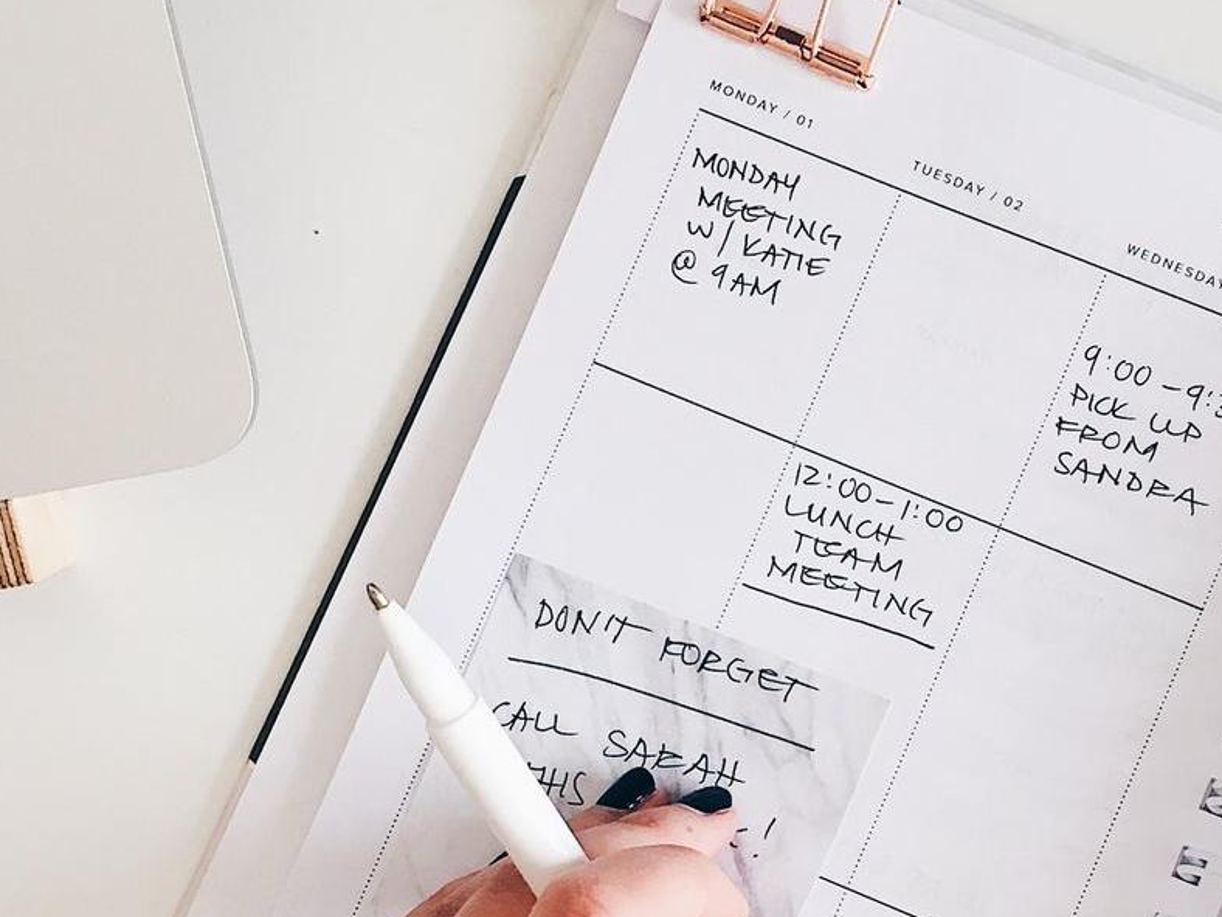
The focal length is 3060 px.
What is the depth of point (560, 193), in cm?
51.7
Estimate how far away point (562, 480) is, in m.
0.514
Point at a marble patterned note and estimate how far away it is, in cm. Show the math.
Pixel: (667, 726)
Edge pixels: (428, 762), (852, 795)
Span in pixels = √((852 - 428)² + (795 - 762)²) = 425 px
Actual span ≈ 7.1 cm
Distance = focal length × actual span / span in pixels = 3060 × 7.1 / 425 = 51.1 cm
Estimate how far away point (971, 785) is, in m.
0.510
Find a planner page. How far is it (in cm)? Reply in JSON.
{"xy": [928, 542], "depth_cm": 51.0}
